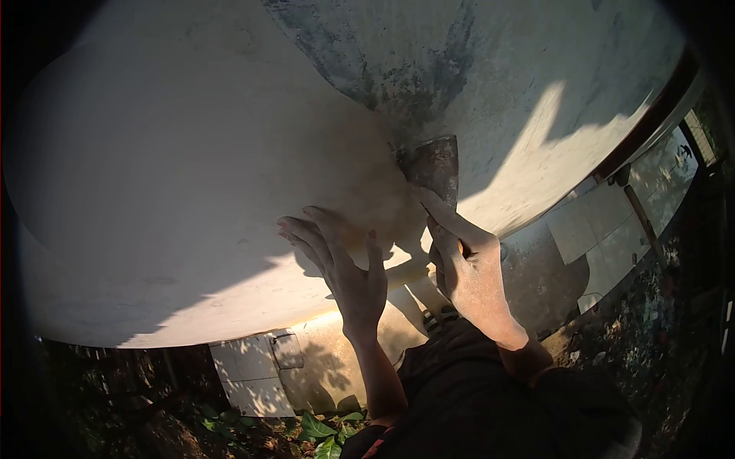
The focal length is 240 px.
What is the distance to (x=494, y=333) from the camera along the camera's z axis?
0.203 meters

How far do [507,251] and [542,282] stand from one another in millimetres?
358

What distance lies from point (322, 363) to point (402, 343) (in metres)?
0.644

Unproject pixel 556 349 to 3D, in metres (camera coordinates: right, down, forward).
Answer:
(1.586, 1.033, 1.483)

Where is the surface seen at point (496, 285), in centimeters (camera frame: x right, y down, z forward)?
(10.5, 4.6, 19.1)

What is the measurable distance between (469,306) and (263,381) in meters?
2.175

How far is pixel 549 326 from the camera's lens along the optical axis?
3.982 feet

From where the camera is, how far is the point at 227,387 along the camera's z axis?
1690 mm

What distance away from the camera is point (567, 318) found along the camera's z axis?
1.167 meters

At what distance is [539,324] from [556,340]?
0.633 m

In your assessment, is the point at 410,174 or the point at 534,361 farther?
the point at 534,361

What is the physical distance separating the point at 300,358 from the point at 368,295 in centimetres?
175.4

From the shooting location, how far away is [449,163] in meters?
0.192

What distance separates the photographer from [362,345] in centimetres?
28.2

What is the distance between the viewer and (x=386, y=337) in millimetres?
1499

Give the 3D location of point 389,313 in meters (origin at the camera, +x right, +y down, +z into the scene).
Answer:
(0.059, 0.529, 1.528)

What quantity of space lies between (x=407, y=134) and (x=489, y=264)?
12.9 cm

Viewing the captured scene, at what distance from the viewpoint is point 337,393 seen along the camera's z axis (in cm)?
149.5

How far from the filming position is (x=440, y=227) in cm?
20.4
